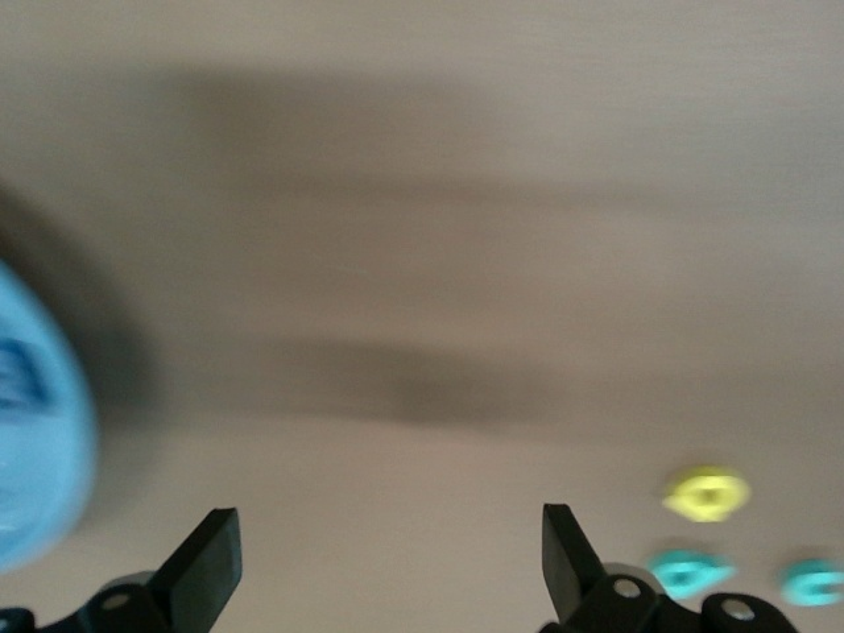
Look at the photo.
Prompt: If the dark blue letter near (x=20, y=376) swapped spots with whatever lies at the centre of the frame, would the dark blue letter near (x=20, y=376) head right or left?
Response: right

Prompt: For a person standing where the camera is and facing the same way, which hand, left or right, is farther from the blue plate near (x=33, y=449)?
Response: right

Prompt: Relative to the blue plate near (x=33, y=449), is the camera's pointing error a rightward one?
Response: yes

